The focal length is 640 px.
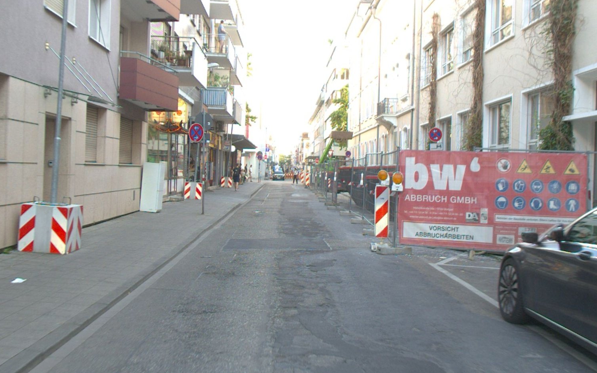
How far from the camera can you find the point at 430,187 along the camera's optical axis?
40.7 feet

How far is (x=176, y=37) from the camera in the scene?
88.7 feet

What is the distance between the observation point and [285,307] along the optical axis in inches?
291

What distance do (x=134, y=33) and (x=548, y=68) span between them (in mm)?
12565

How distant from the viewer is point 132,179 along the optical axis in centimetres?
1993

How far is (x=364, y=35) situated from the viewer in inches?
2206

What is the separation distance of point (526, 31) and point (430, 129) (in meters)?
11.5

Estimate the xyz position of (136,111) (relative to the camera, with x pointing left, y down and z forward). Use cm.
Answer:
(485, -214, 1915)

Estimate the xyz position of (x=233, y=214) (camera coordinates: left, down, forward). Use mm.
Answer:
(2415, 972, 23814)

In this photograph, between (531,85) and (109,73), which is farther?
(531,85)

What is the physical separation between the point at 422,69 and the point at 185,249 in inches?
936

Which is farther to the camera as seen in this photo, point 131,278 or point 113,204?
point 113,204

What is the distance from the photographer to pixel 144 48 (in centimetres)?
2051

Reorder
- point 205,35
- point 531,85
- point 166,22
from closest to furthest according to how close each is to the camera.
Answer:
point 531,85, point 166,22, point 205,35

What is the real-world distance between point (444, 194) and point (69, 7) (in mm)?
7564

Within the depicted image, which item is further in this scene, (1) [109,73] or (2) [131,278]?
(1) [109,73]

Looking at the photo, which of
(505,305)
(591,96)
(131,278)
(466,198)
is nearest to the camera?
(505,305)

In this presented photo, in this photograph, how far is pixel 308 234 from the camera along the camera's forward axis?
52.7ft

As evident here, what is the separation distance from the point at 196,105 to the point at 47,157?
18.9 metres

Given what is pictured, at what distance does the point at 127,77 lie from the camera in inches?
669

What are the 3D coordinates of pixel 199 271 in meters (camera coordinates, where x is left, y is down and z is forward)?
(1.57, 1.28, 10.19)

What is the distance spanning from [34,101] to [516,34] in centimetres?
1464

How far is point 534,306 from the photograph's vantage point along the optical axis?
6403mm
